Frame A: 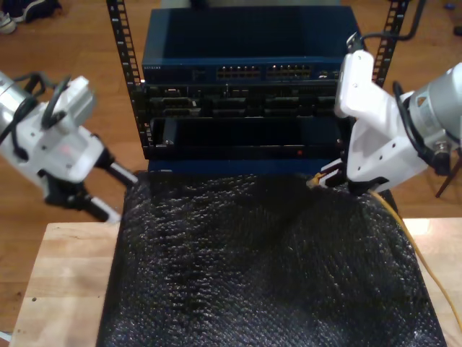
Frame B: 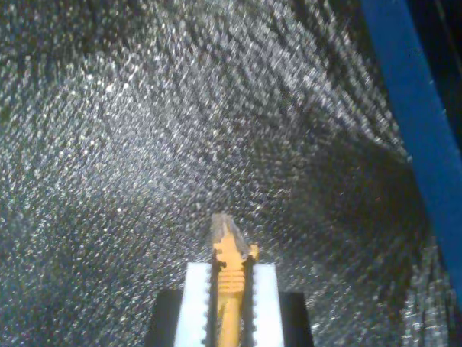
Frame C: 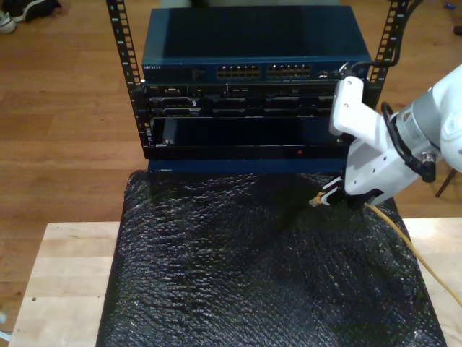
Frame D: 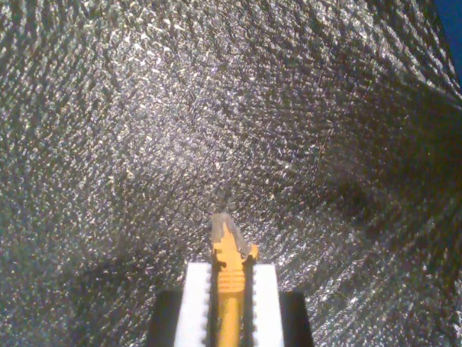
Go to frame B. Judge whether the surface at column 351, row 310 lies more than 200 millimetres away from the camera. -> Yes
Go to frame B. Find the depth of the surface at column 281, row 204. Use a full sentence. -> The range from the camera to the surface at column 281, row 204 is 381 millimetres.
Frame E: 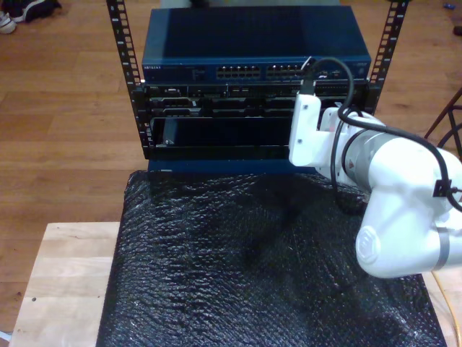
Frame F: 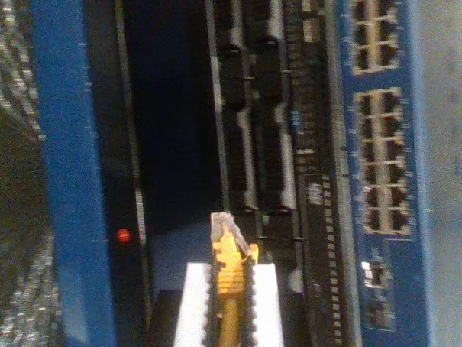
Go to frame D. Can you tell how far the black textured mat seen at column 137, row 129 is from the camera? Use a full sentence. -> The distance from the camera to the black textured mat seen at column 137, row 129 is 323 millimetres.
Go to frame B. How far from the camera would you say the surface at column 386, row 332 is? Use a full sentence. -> Along the camera's viewing axis, the surface at column 386, row 332 is 365 millimetres out.
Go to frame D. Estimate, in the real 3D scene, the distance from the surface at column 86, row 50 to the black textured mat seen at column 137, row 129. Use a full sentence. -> A string stretched from the surface at column 86, row 50 to the black textured mat seen at column 137, row 129 would measure 66 millimetres.
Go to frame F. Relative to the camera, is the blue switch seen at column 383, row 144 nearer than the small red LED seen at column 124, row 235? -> Yes
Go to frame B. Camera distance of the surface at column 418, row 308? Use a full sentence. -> The distance from the camera to the surface at column 418, row 308 comes out to 372 millimetres.
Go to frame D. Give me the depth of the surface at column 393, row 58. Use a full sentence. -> The range from the camera to the surface at column 393, row 58 is 347 millimetres.
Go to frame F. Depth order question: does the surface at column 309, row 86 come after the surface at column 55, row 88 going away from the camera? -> No
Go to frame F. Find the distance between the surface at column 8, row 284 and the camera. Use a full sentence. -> Measured from the camera, the surface at column 8, row 284 is 296 millimetres away.
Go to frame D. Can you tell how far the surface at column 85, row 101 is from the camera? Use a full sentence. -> The surface at column 85, row 101 sits 322 millimetres from the camera.
